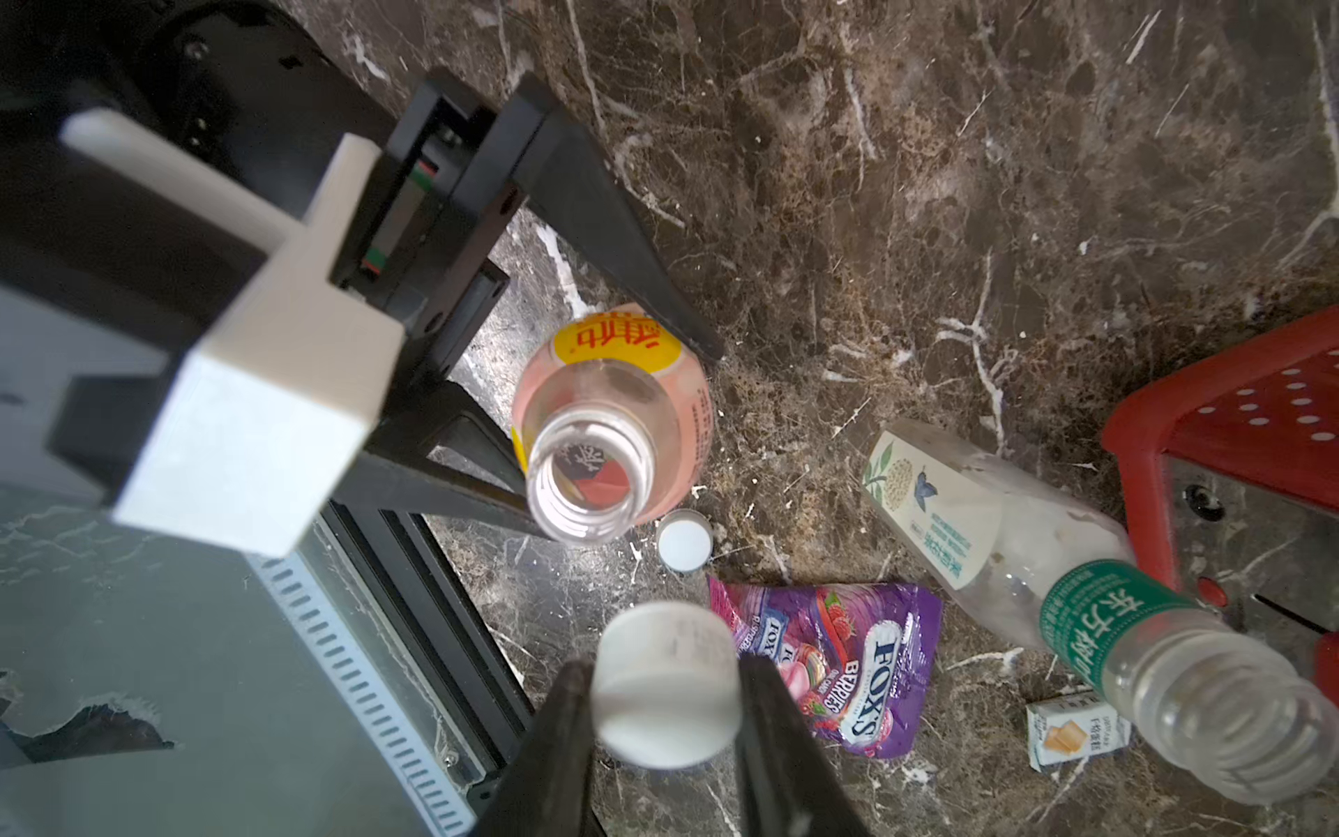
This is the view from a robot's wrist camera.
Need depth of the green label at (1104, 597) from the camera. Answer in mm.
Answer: Approximately 160 mm.
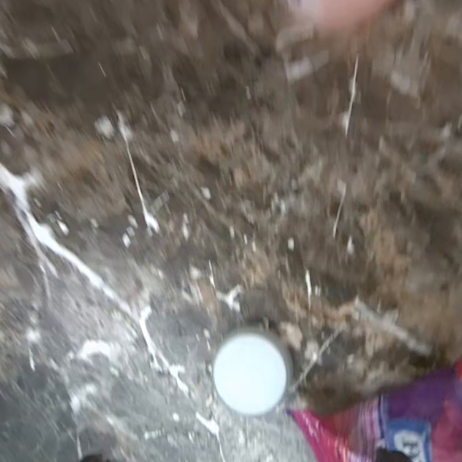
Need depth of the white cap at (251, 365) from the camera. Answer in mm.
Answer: Approximately 204 mm.
